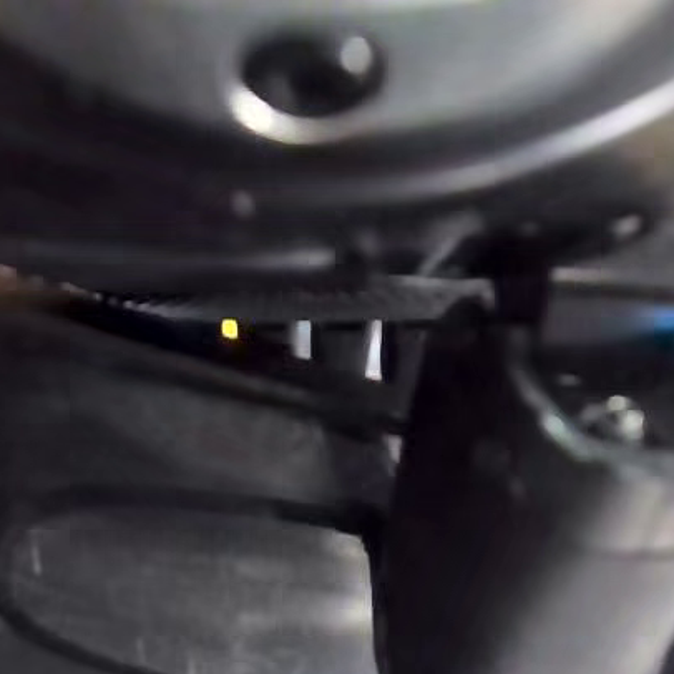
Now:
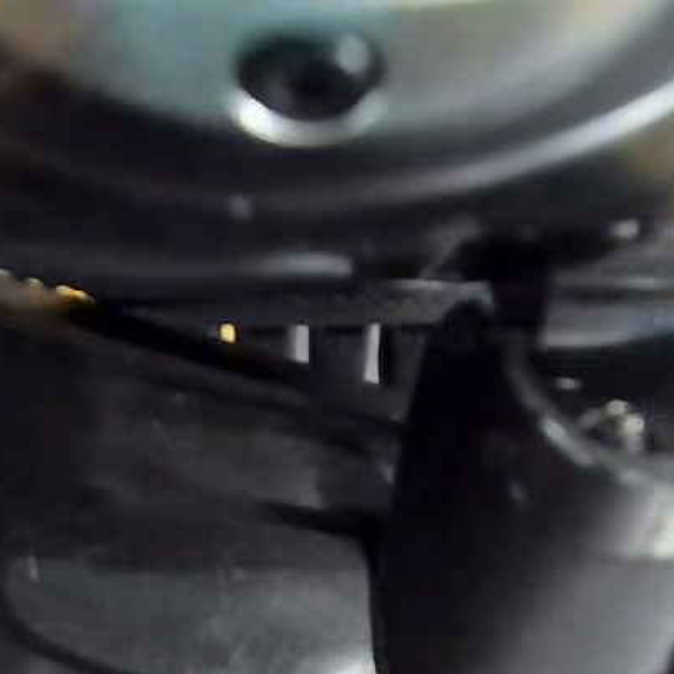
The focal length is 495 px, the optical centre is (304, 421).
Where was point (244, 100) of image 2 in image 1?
moved
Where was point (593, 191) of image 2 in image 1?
on the gripper
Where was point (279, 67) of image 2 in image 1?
on the gripper
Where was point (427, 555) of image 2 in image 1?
on the gripper
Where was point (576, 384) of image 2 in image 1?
on the gripper
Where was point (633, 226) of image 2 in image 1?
on the gripper
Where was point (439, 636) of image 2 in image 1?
on the gripper
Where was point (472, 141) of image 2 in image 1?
on the gripper
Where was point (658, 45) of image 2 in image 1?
on the gripper
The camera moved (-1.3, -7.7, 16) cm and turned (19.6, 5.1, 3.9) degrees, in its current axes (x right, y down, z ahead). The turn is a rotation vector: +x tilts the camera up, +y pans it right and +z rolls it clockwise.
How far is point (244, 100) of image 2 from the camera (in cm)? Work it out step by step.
Match in image 1: it moved, so can't triangulate
Estimated depth ≈ 3.7 cm
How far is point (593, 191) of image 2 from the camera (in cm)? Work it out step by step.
Match in image 1: it moves with the camera, so can't triangulate
Estimated depth ≈ 3.9 cm
